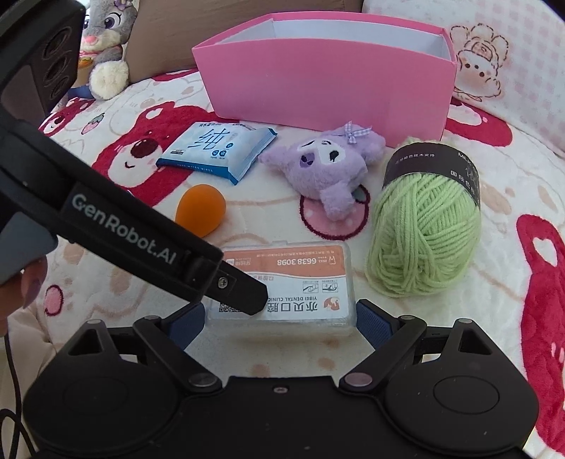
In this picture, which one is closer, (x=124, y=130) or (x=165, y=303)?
(x=165, y=303)

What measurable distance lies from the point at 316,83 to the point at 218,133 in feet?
0.408

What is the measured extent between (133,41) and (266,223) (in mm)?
703

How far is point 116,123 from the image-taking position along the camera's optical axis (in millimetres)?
410

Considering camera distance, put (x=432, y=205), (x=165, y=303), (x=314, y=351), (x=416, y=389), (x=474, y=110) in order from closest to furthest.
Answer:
(x=416, y=389) → (x=432, y=205) → (x=314, y=351) → (x=165, y=303) → (x=474, y=110)

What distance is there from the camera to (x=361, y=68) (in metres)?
0.186

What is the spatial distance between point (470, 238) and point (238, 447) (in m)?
0.144

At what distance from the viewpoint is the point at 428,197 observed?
0.125 metres

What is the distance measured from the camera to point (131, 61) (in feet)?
1.613

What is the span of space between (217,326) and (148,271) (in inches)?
2.79

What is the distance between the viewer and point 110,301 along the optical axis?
19.0 cm

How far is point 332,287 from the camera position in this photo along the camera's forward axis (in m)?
0.130

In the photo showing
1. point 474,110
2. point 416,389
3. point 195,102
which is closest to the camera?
point 416,389

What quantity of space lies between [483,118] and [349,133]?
24.7 cm

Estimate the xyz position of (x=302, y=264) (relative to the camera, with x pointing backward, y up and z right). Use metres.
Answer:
(-0.140, -0.010, 0.012)

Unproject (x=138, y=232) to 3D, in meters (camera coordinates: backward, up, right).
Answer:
(-0.065, 0.003, -0.039)

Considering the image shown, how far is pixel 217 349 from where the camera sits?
0.525 ft

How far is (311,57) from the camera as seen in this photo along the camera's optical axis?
19.8 centimetres

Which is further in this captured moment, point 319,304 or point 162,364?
point 319,304

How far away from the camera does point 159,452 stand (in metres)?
0.034

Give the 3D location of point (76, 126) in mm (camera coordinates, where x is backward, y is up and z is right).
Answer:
(-468, 299, -516)

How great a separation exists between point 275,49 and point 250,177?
13.4cm

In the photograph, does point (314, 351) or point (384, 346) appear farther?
point (314, 351)
